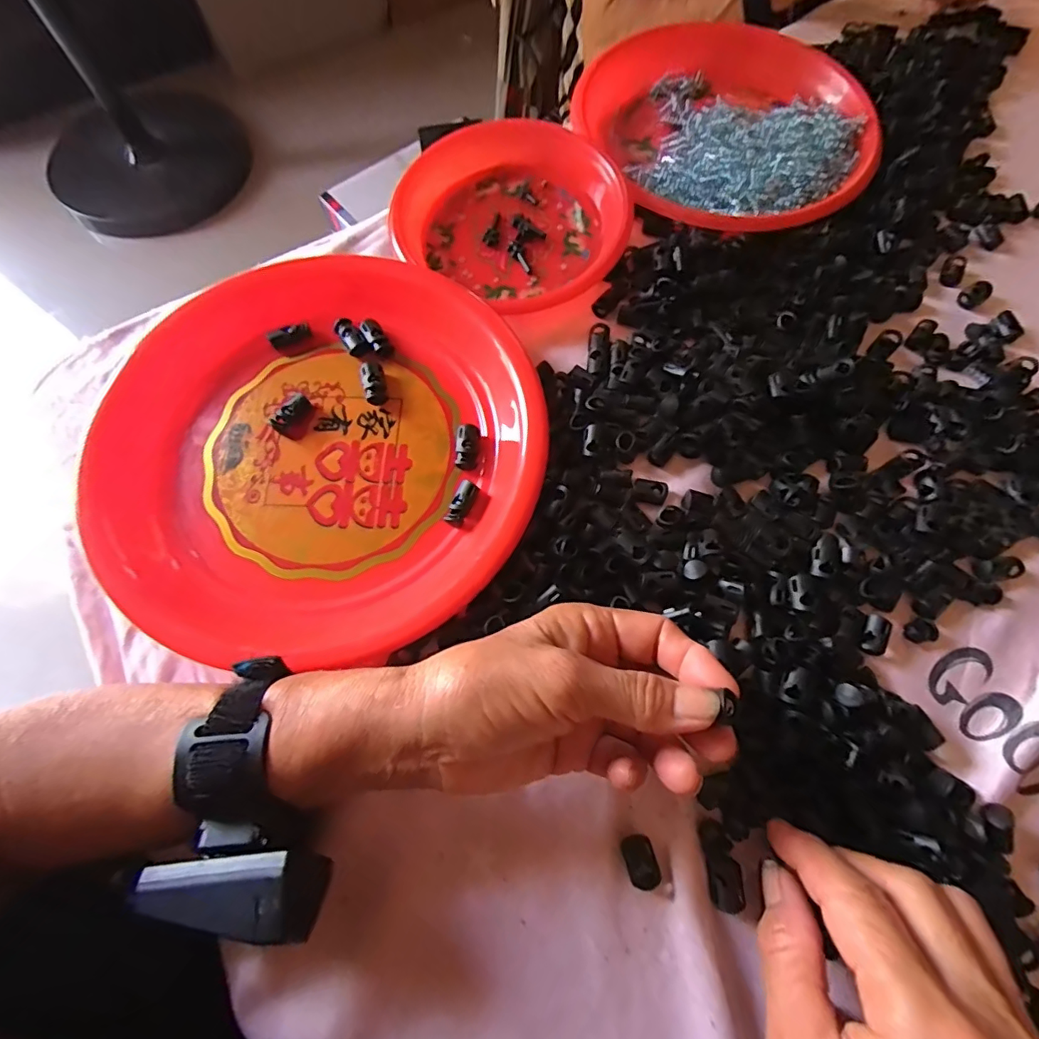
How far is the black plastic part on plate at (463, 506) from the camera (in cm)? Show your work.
Endpoints: (471, 482), (452, 525)
Real size ≈ 2.8 cm
Size in the image = √((471 − 452)² + (525 − 482)²) = 47 px
Focal length ≈ 510 px
Depth = focal length × real size / size in the image = 510 × 2.8 / 47 = 30.4 cm
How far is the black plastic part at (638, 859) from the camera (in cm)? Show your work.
Endpoints: (631, 834), (650, 891)
Real size ≈ 2.8 cm
Size in the image = √((650 − 631)² + (891 − 834)²) = 60 px
Depth = focal length × real size / size in the image = 510 × 2.8 / 60 = 23.8 cm
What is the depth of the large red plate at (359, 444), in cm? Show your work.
Endpoints: (80, 461), (546, 461)
Real size ≈ 27.4 cm
Size in the image = 546 − 80 = 466 px
Depth = focal length × real size / size in the image = 510 × 27.4 / 466 = 30.0 cm
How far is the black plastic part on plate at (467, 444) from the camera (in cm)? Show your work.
Endpoints: (468, 423), (466, 470)
Real size ≈ 2.8 cm
Size in the image = √((468 − 466)² + (470 − 423)²) = 47 px
Depth = focal length × real size / size in the image = 510 × 2.8 / 47 = 30.4 cm
